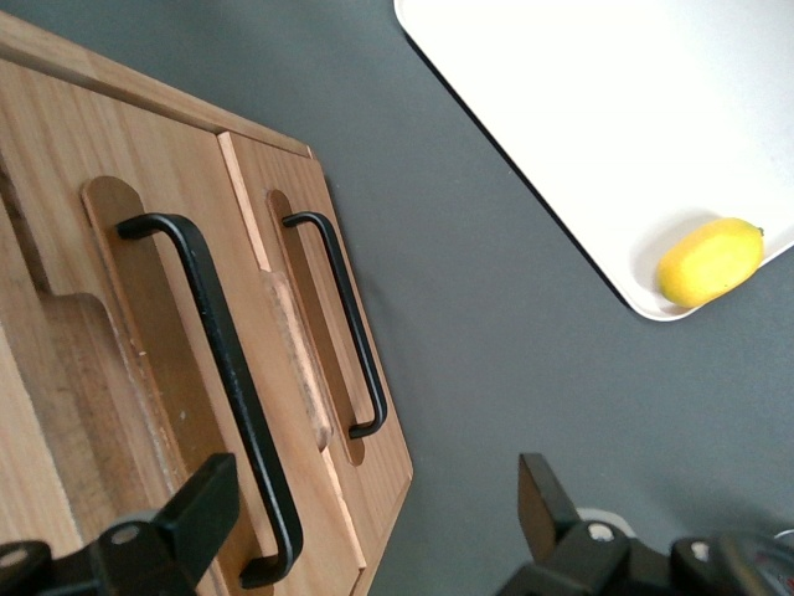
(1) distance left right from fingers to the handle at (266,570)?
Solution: Left 2.0 in
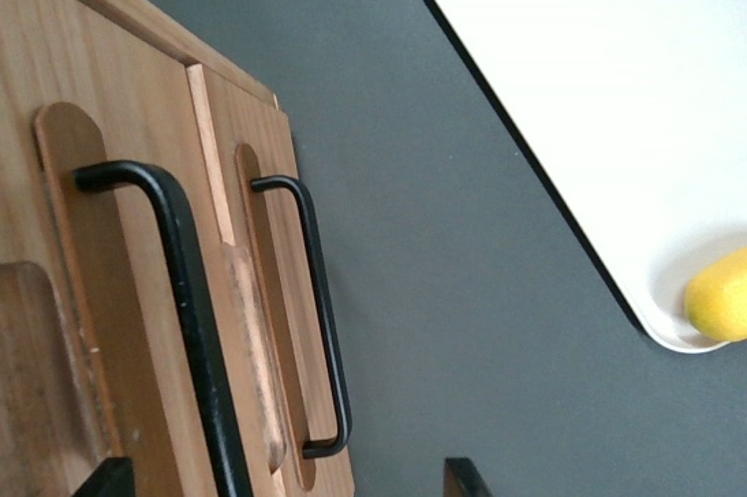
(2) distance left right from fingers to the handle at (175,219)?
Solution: Left 1.3 in
